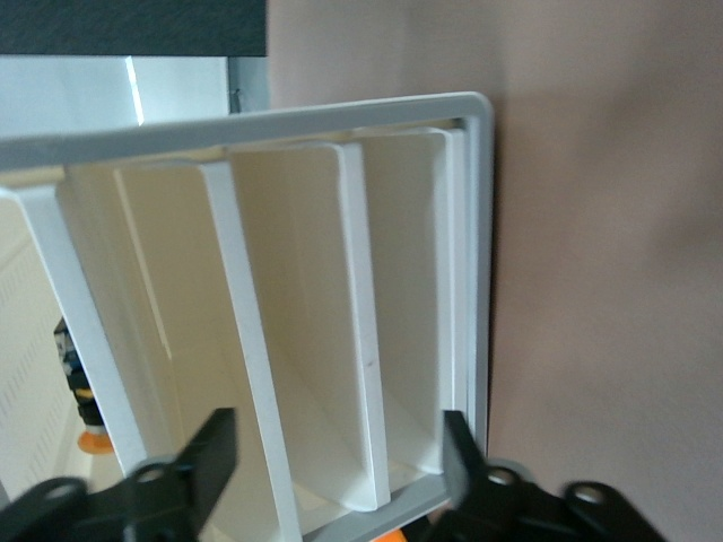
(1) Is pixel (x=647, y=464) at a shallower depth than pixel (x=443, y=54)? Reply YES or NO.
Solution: YES
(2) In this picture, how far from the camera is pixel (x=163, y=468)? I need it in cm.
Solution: The camera is 11.4cm from pixel (x=163, y=468).
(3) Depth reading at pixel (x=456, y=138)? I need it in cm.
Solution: 24.7cm, roughly.
